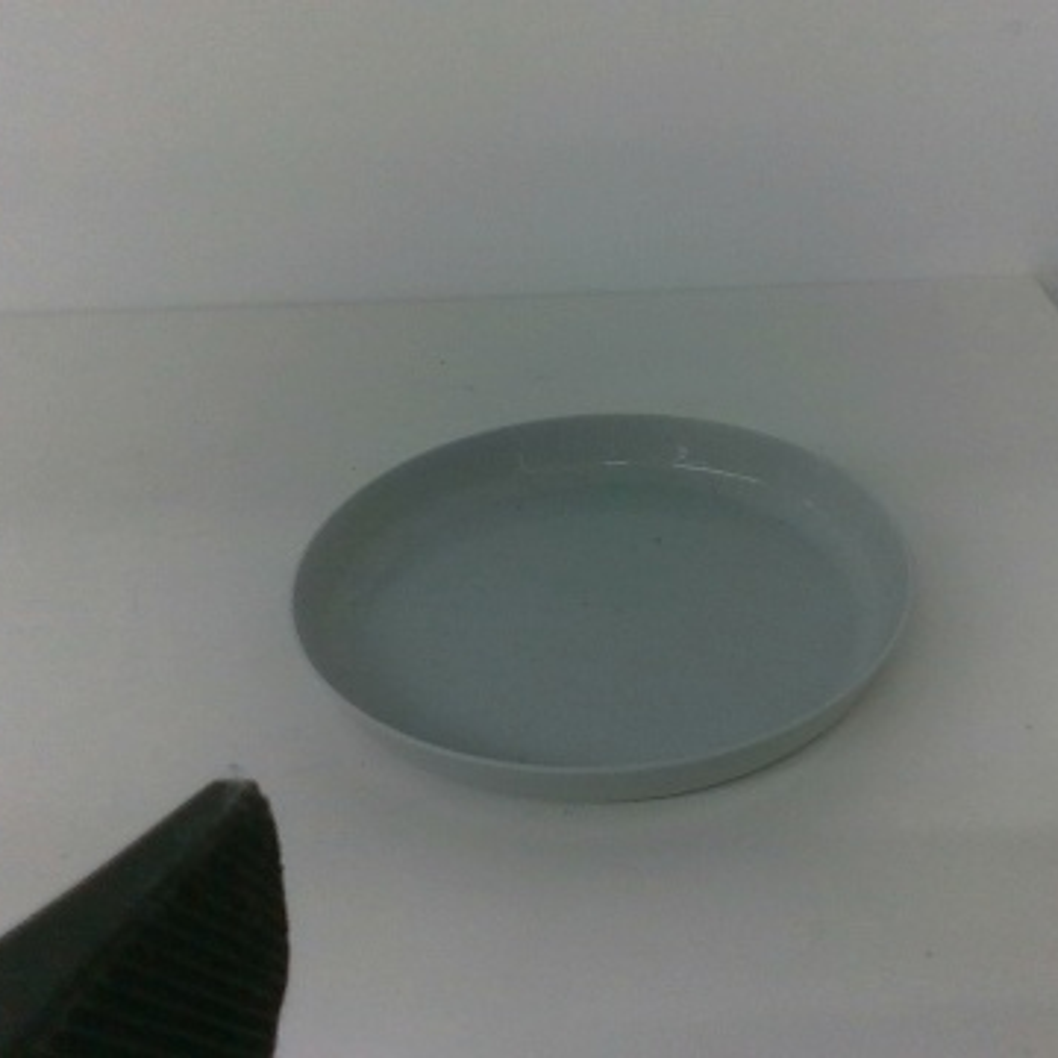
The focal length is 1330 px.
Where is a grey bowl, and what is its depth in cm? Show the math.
Location: (601, 601)
Opposite edges: (295, 608), (906, 608)
Apparent size = 906 - 295 = 611 px
True size ≈ 17.8 cm
Distance from the camera = focal length * true size / apparent size = 1330 * 17.8 / 611 = 38.7 cm
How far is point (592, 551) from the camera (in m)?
0.429
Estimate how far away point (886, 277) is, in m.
0.629
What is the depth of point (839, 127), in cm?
58.9
